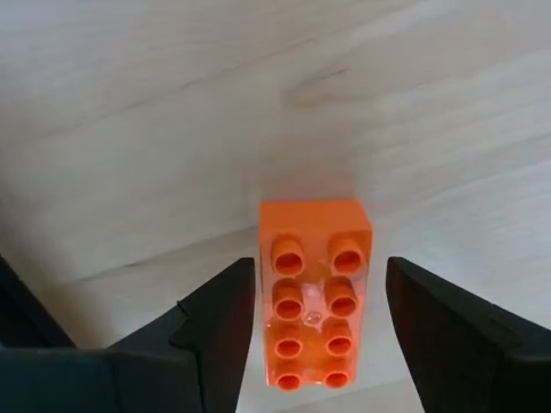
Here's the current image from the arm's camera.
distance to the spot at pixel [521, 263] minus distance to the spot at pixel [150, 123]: 4.5 cm
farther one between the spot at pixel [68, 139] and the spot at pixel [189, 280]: The spot at pixel [189, 280]
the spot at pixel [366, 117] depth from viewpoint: 11.3 cm
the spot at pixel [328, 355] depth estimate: 10.8 cm
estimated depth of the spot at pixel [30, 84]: 9.5 cm
